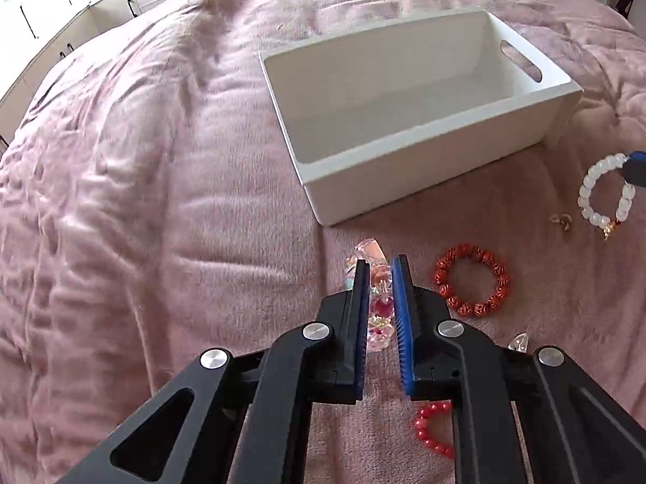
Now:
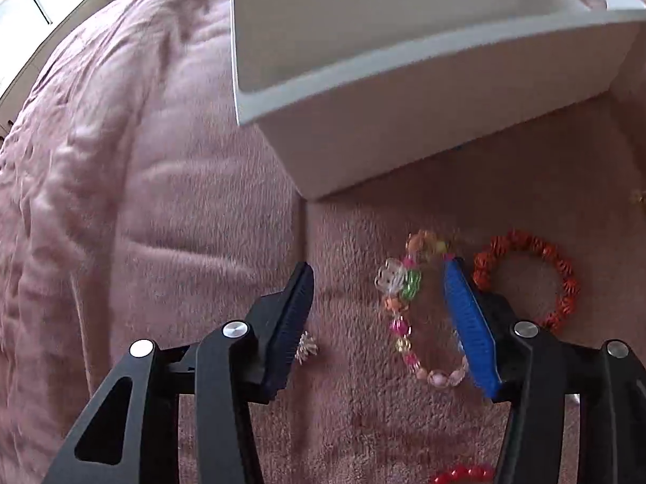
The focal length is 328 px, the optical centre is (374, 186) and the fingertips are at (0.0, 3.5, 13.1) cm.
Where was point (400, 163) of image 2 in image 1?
[389, 200]
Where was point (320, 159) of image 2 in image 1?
[338, 200]
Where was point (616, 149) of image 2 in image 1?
[543, 185]
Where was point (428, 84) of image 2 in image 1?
[411, 155]
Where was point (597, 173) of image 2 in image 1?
[526, 203]
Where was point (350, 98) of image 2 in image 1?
[363, 167]
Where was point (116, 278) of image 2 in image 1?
[168, 287]
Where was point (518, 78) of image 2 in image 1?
[468, 144]
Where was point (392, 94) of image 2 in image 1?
[389, 163]
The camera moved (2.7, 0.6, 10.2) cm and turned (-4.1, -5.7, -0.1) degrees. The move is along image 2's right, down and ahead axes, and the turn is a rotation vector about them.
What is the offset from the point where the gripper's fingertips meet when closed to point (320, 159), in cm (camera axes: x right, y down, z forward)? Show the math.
Same point in image 1: (338, 200)
Lens distortion: small
Corrected for the turn = (338, 200) rotated by (4.1, 5.7, 0.1) degrees = (371, 176)
Parallax in x = 371 - 320 = 51 px
Pixels from centre = 371 - 374 = -3 px
Depth = (focal length · move right - pixels from centre · move ahead) / parallax = (328 · 2.7 - (-3) · 10.2) / 51 = (885.6 - (-30.6)) / 51 = 916.2 / 51 = 18.0 cm
Right of the camera = (x - centre x) · depth / focal length = (320 - 374) · 18.0 / 328 = -3.0 cm
Down from the camera = (y - centre y) · depth / focal length = (159 - 186) · 18.0 / 328 = -1.5 cm
From the fingertips = (right, down, depth) - fingertips = (-3.0, -1.5, 18.0) - (0.0, 3.5, 13.1) = (-3.0, -5.0, 4.9) cm
Between the fingers? no
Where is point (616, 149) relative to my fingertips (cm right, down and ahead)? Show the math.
Same point in image 1: (543, 185)
Lens distortion: too large to triangulate
Depth ≈ 20.6 cm
Right of the camera ≈ 19.1 cm
Down from the camera ≈ -2.9 cm
From the fingertips = (right, down, depth) - fingertips = (19.1, -2.9, 20.6) - (0.0, 3.5, 13.1) = (19.1, -6.4, 7.5) cm
Between the fingers? no
